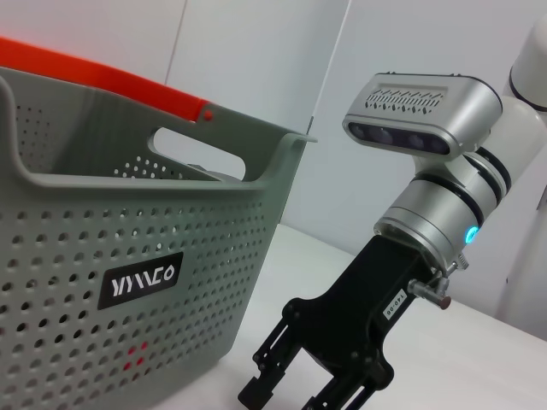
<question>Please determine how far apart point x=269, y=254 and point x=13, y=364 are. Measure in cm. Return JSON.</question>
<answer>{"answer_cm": 54.9}</answer>
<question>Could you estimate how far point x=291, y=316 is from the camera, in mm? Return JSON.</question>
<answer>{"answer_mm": 349}</answer>
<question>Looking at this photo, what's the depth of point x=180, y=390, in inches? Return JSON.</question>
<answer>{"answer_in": 14.6}</answer>
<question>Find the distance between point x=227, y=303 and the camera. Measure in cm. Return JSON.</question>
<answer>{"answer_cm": 37.7}</answer>
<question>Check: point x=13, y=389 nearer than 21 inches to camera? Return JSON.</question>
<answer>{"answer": true}</answer>
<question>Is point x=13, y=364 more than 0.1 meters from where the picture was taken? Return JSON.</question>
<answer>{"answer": true}</answer>
